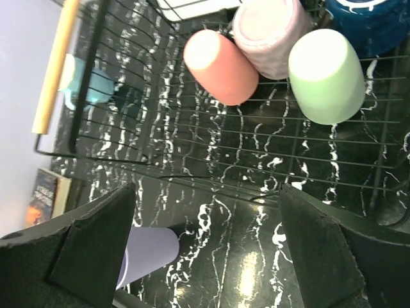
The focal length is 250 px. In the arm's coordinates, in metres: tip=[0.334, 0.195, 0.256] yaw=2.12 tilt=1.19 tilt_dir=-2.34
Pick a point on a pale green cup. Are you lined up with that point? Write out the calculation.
Pale green cup: at (326, 76)
Going straight down, the gripper lands at: (300, 206)
Error right in the picture ≈ 0.066 m
Error up in the picture ≈ 0.104 m
Picture right, in the arm's axes = (cos(yaw), sin(yaw)) = (cos(2.12), sin(2.12)) = (-0.522, 0.853)
Picture up, in the arm's axes = (-sin(yaw), cos(yaw)) = (-0.853, -0.522)
Move = error right · picture right + error up · picture up = 0.066 · (-0.522, 0.853) + 0.104 · (-0.853, -0.522) = (-0.123, 0.002) m
New position = tip + move = (0.334, 0.195) + (-0.123, 0.002) = (0.211, 0.197) m
Distance to move = √((-0.123)² + 0.002²) = 0.123 m
Lined up (within 0.02 m)? 0.123 ≥ 0.02, so no
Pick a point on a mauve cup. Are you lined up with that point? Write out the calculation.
Mauve cup: at (269, 29)
Going straight down, the gripper lands at: (300, 206)
Error right in the picture ≈ 0.013 m (measured in the arm's xy plane; from this camera angle, the point appears left of the landing spot)
Error up in the picture ≈ 0.194 m
Picture right, in the arm's axes = (cos(yaw), sin(yaw)) = (cos(2.12), sin(2.12)) = (-0.522, 0.853)
Picture up, in the arm's axes = (-sin(yaw), cos(yaw)) = (-0.853, -0.522)
Move = error right · picture right + error up · picture up = 0.013 · (-0.522, 0.853) + 0.194 · (-0.853, -0.522) = (-0.172, -0.090) m
New position = tip + move = (0.334, 0.195) + (-0.172, -0.090) = (0.162, 0.105) m
Distance to move = √((-0.172)² + (-0.090)²) = 0.194 m
Lined up (within 0.02 m)? 0.194 ≥ 0.02, so no
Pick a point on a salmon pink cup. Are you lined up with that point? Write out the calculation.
Salmon pink cup: at (221, 67)
Going straight down, the gripper lands at: (300, 206)
Error right in the picture ≈ -0.051 m
Error up in the picture ≈ 0.165 m
Picture right, in the arm's axes = (cos(yaw), sin(yaw)) = (cos(2.12), sin(2.12)) = (-0.522, 0.853)
Picture up, in the arm's axes = (-sin(yaw), cos(yaw)) = (-0.853, -0.522)
Move = error right · picture right + error up · picture up = -0.051 · (-0.522, 0.853) + 0.165 · (-0.853, -0.522) = (-0.114, -0.130) m
New position = tip + move = (0.334, 0.195) + (-0.114, -0.130) = (0.220, 0.065) m
Distance to move = √((-0.114)² + (-0.130)²) = 0.173 m
Lined up (within 0.02 m)? 0.173 ≥ 0.02, so no
